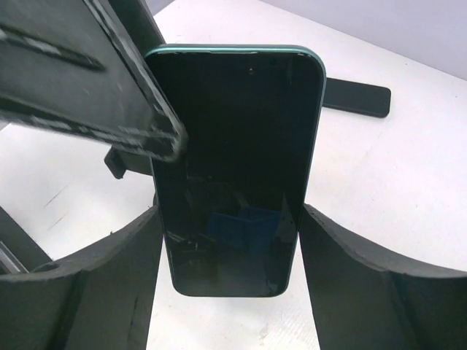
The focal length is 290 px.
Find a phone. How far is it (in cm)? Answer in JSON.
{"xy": [246, 102], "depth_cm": 10.9}
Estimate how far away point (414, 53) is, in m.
0.565
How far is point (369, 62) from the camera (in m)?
0.577
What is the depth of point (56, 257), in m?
0.424
